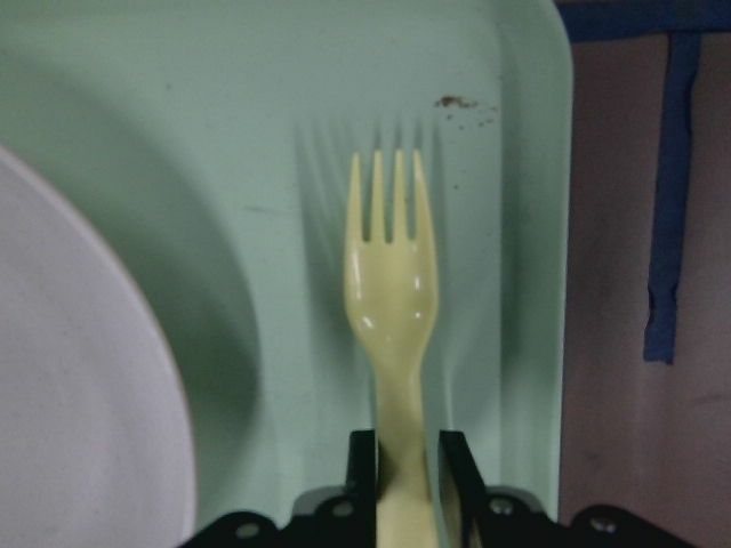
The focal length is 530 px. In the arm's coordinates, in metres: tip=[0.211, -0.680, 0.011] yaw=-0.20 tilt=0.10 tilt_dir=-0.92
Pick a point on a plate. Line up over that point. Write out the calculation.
Plate: pixel (97, 473)
Where the gripper would land: (407, 466)
Offset right in the picture ~ -0.094 m
Offset up in the picture ~ 0.000 m
Picture right, in the arm's axes = (cos(yaw), sin(yaw)) = (cos(-0.20), sin(-0.20)) = (0.980, -0.199)
Picture up, in the arm's axes = (-sin(yaw), cos(yaw)) = (0.199, 0.980)
Move = offset right * picture right + offset up * picture up = -0.094 * (0.980, -0.199) + 0.000 * (0.199, 0.980) = (-0.092, 0.019) m
New position = tip + move = (0.211, -0.680) + (-0.092, 0.019) = (0.119, -0.661) m
Distance to move = sqrt((-0.092)**2 + 0.019**2) = 0.094 m
Lined up before the move (within 0.02 m)? 0.094 >= 0.02, so no
